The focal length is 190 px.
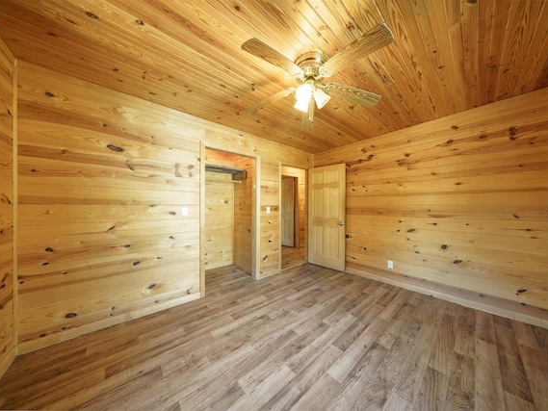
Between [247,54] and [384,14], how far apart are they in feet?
3.24

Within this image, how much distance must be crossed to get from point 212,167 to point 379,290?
337cm

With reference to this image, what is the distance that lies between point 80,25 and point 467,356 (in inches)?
151

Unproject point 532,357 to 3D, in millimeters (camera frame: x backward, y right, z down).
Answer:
(-1459, 2145, 1261)

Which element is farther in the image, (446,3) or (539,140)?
(539,140)

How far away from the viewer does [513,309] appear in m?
1.96

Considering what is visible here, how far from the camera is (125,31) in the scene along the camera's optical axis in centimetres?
140

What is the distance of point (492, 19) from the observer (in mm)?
1163

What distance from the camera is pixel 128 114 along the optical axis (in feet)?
7.25

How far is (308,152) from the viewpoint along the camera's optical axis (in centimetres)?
407

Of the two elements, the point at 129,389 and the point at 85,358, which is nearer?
the point at 129,389

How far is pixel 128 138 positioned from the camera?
220 centimetres

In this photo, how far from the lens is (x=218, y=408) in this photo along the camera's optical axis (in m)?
1.22

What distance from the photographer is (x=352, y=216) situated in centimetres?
346

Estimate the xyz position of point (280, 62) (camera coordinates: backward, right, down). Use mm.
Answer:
(-1309, 55, -981)

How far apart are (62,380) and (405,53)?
3.55 metres

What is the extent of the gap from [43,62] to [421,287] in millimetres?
4834

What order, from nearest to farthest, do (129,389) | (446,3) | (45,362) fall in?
1. (446,3)
2. (129,389)
3. (45,362)

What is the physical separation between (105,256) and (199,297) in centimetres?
118

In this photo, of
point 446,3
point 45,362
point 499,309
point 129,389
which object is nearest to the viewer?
point 446,3

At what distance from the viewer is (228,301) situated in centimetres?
254

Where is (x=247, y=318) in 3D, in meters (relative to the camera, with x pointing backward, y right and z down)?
(-2.17, -0.28, 1.27)

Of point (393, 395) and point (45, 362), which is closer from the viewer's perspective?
point (393, 395)
